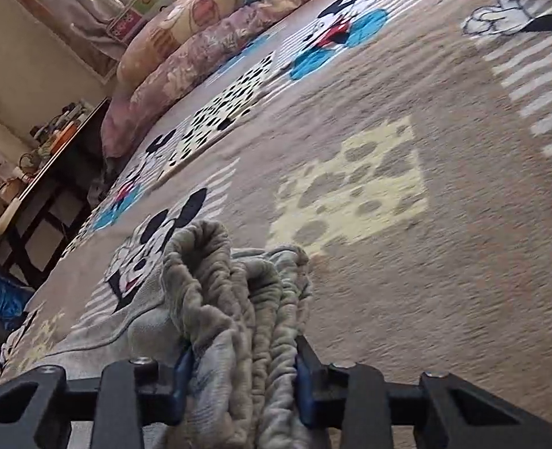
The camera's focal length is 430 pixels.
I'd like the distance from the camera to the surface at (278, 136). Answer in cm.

49.7

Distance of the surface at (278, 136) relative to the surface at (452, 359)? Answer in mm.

369

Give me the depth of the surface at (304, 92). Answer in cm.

54.2

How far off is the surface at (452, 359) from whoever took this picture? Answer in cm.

17.6

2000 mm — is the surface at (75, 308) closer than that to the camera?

Yes.

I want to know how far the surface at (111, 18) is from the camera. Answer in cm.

159.3

